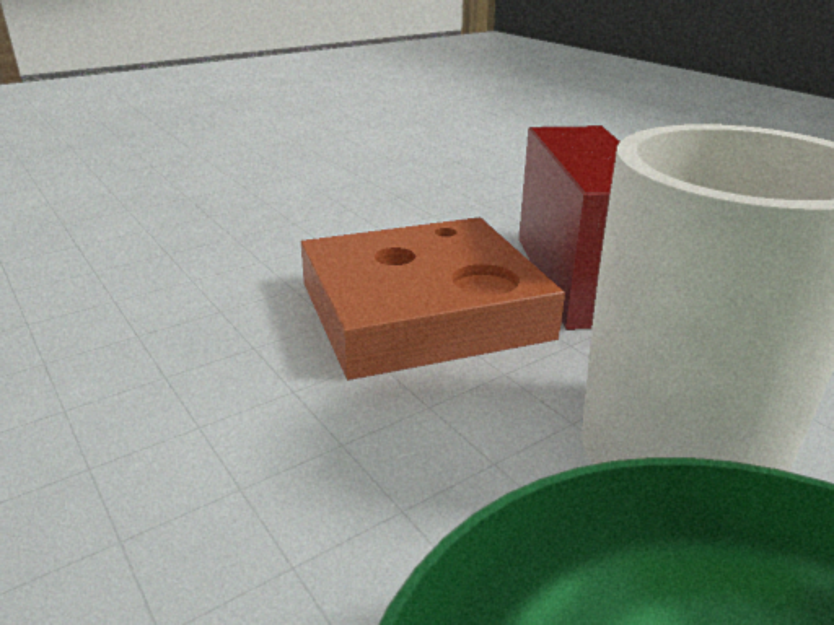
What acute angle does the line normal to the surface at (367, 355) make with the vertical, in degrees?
Roughly 90°.
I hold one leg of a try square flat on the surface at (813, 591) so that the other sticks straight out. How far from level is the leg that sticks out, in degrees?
Roughly 33°.
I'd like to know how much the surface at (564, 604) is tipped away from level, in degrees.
Roughly 45°.
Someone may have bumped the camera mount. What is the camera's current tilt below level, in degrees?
Roughly 30°.
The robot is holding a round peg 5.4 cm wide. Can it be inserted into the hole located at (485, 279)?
Nope.
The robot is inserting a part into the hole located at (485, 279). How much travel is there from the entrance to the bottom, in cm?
Roughly 0.5 cm.
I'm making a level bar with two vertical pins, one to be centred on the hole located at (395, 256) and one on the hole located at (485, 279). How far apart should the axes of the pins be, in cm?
Roughly 3.9 cm.
